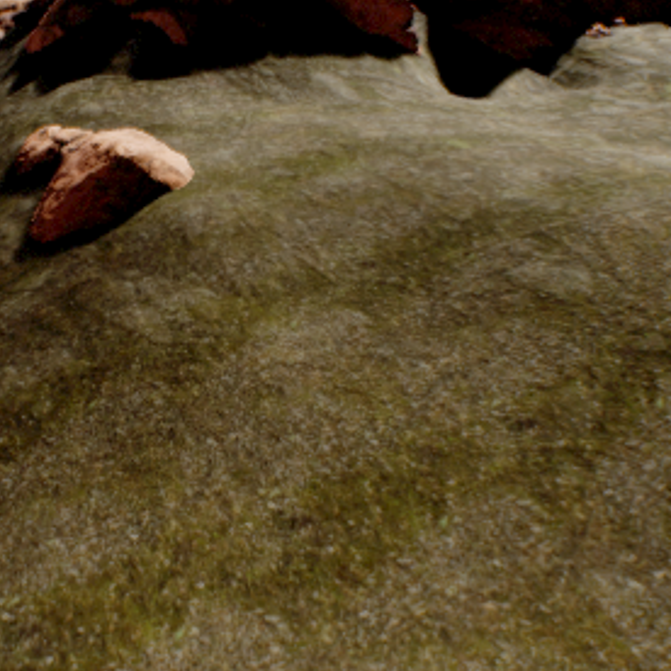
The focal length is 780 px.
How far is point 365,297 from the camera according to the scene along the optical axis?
455 inches

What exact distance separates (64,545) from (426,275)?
643cm

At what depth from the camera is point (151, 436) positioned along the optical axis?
944 cm

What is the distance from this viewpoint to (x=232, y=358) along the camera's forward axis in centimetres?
1046

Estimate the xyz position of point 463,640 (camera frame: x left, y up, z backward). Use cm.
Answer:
(-109, -276, -778)

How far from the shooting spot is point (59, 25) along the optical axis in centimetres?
2139

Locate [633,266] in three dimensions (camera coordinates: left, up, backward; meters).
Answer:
(-4.03, 1.03, -11.81)

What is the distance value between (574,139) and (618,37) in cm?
1046

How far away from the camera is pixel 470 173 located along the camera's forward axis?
14.1 metres

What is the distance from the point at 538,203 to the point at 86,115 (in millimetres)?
10111

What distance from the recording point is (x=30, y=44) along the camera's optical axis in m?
21.7

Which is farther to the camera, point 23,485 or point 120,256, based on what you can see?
point 120,256

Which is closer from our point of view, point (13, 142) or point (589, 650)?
point (589, 650)

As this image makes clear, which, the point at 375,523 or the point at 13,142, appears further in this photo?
the point at 13,142

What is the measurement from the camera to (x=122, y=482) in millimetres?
8960

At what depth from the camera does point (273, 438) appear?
31.1 ft

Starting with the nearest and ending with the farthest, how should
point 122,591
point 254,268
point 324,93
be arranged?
point 122,591 → point 254,268 → point 324,93

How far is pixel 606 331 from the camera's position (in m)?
10.9

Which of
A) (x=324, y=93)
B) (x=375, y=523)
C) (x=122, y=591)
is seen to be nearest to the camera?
(x=122, y=591)

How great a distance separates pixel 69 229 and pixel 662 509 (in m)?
9.50

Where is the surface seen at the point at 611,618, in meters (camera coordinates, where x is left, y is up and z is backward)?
(-2.43, -2.56, -8.04)

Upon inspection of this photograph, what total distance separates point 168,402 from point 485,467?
12.5 ft

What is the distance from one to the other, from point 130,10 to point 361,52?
6.58 m
